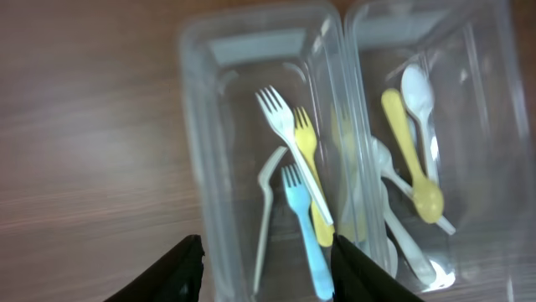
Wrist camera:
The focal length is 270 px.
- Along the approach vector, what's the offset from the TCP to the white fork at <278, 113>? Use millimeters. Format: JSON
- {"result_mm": 228}
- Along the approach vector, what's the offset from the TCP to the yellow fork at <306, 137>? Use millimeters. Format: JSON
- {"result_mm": 215}
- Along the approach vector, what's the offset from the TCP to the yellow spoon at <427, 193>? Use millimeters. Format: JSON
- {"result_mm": 185}
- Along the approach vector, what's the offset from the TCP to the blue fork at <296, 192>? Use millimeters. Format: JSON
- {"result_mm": 194}
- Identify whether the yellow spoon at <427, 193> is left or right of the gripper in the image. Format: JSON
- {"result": "right"}
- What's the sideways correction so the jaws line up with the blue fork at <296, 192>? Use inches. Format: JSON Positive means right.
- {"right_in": 1.3}
